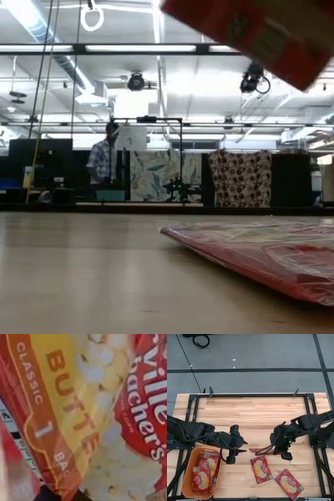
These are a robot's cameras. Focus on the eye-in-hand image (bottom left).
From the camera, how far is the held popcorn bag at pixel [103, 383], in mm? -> 99
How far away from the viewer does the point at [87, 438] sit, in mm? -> 96
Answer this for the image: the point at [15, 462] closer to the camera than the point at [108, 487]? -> No.
